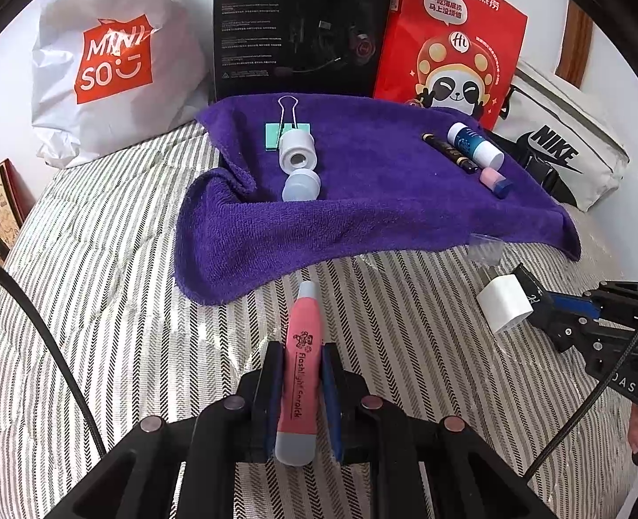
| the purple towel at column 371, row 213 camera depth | 145 millimeters |
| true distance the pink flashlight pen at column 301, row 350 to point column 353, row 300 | 47 millimeters |
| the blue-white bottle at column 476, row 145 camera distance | 271 millimeters |
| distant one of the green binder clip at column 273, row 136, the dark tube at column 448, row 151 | the dark tube |
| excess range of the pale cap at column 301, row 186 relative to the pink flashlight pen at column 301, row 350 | 56 millimeters |
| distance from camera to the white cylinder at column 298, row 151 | 191 millimeters |
